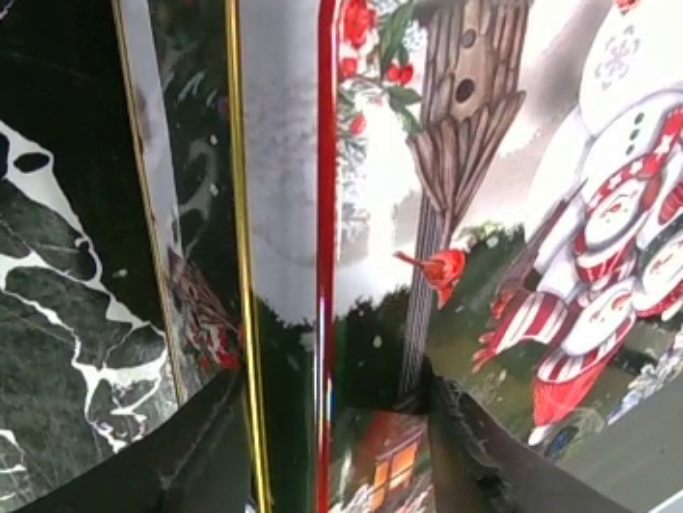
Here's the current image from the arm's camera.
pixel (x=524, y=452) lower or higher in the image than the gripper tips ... lower
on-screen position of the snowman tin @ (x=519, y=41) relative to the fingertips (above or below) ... above
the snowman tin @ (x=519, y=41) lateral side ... right
